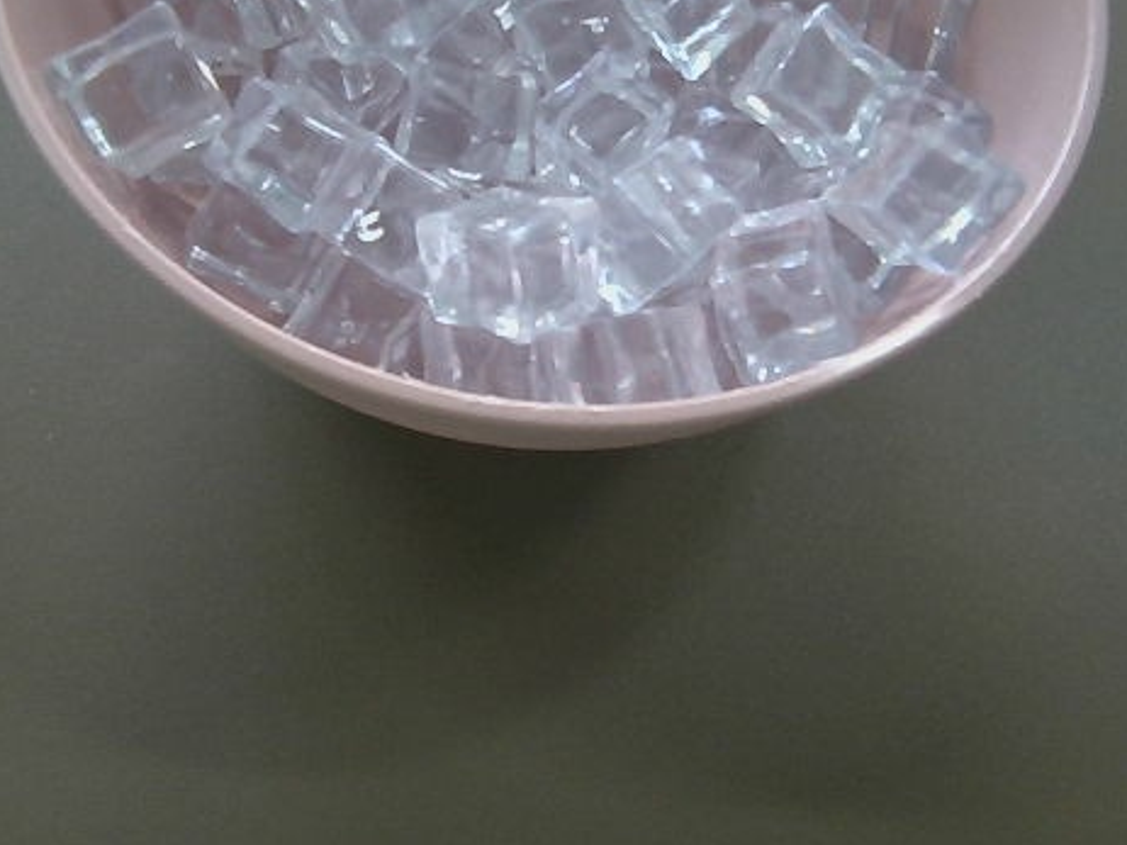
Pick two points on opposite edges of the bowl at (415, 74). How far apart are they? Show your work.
Actual size: about 18.9 cm
Endpoints: (3, 74), (1101, 74)
Size in pixels = 1101 - 3 = 1098 px
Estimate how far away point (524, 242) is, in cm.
19.7
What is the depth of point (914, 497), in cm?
27.0
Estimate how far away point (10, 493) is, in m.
0.248
